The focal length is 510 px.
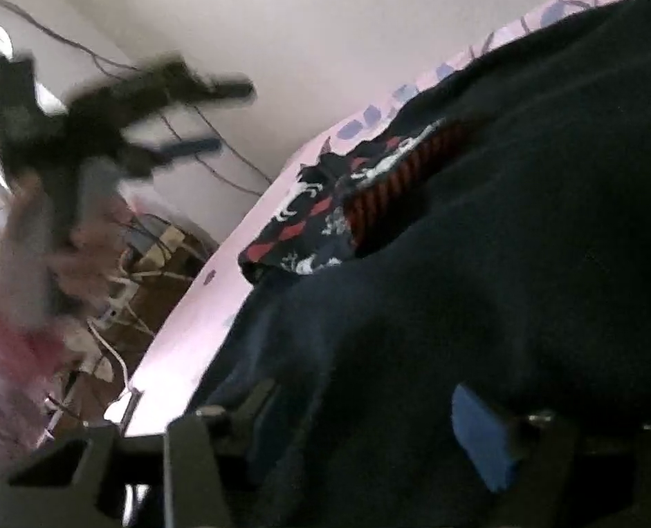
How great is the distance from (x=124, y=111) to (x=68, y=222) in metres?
0.075

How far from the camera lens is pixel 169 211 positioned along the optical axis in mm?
870

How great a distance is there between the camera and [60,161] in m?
0.289

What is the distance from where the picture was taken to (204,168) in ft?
2.868

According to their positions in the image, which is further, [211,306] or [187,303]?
[187,303]

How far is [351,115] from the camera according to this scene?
64.9cm

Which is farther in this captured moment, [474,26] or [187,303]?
[187,303]

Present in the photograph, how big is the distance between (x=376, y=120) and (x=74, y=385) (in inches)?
25.75

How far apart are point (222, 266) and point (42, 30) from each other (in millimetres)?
563

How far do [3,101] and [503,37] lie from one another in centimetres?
40.9

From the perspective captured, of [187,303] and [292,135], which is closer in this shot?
[187,303]

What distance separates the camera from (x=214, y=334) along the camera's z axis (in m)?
0.476

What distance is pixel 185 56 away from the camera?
0.730 metres

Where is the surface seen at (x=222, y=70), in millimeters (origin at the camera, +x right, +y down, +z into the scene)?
(-154, -284, 714)

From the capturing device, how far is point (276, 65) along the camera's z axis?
0.644 m

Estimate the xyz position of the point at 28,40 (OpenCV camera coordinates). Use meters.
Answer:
(-0.521, -0.386, 0.728)

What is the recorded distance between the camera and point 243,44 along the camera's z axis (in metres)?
0.643
